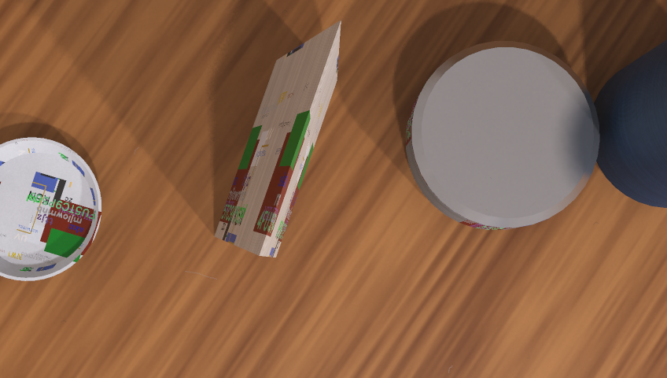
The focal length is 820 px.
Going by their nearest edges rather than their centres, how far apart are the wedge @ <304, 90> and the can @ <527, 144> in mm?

39

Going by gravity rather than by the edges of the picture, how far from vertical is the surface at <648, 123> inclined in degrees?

0

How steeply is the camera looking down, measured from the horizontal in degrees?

85

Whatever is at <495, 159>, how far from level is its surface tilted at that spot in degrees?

0

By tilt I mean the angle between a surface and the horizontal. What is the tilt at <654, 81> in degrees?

90

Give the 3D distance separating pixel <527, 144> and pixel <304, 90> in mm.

110

